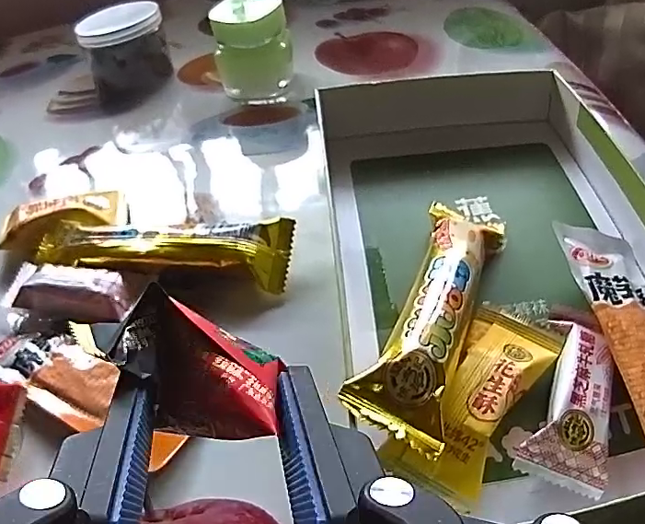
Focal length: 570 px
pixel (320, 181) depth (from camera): 12.1 inches
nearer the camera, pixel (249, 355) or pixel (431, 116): pixel (249, 355)
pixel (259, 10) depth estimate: 13.7 inches
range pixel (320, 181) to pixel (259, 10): 5.3 inches
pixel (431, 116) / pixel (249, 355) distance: 9.4 inches
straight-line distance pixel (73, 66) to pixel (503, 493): 19.5 inches
